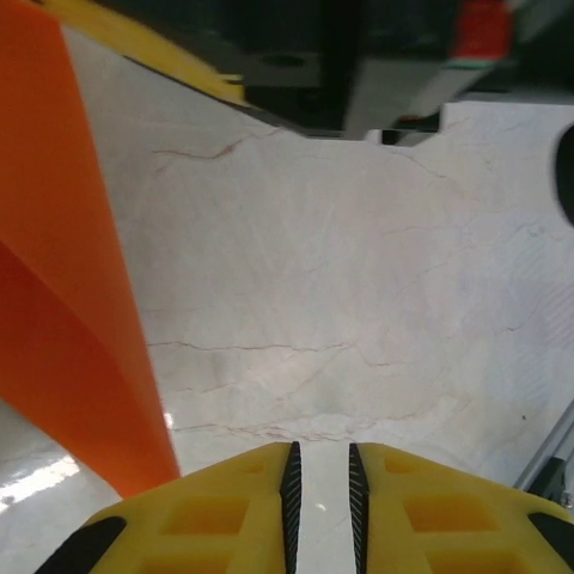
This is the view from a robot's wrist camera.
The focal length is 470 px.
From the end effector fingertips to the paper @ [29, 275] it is 0.07 m.
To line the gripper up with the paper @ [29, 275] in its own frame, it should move 0.06 m to the left and 0.03 m up.
